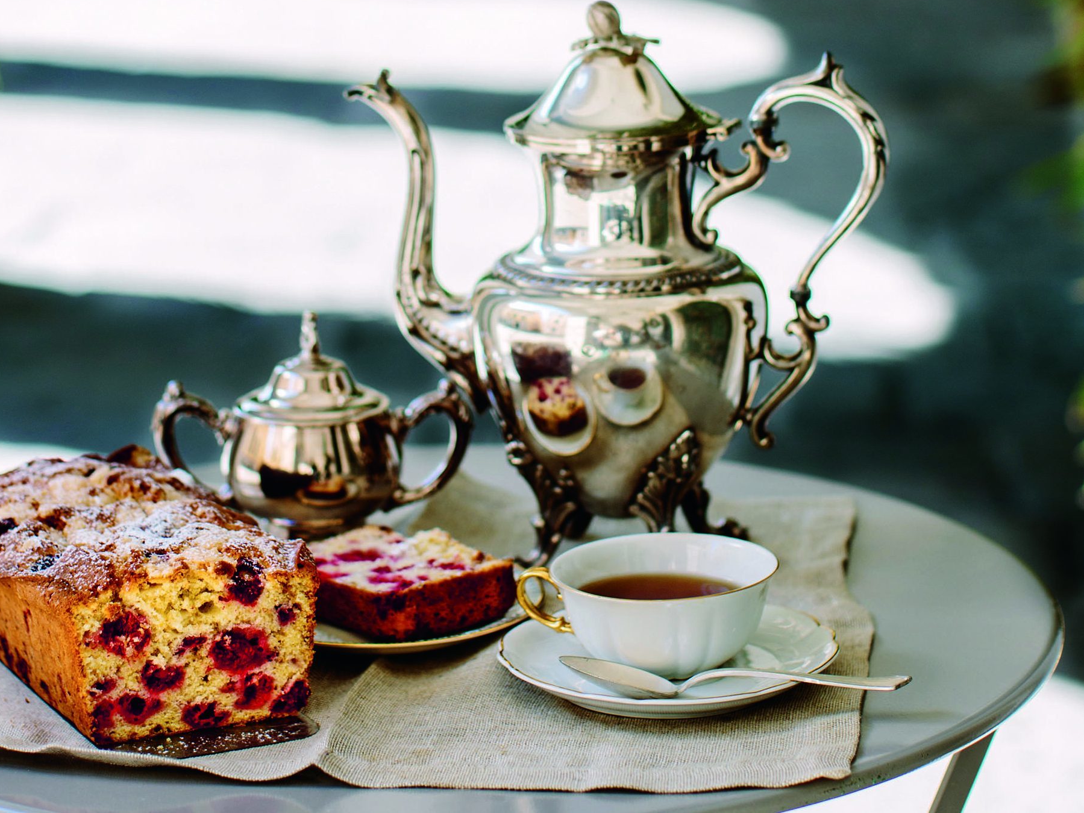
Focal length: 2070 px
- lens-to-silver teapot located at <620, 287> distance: 39in
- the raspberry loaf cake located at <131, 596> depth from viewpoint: 33in
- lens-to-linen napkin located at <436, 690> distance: 35in
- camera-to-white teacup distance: 33in
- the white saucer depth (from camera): 32in
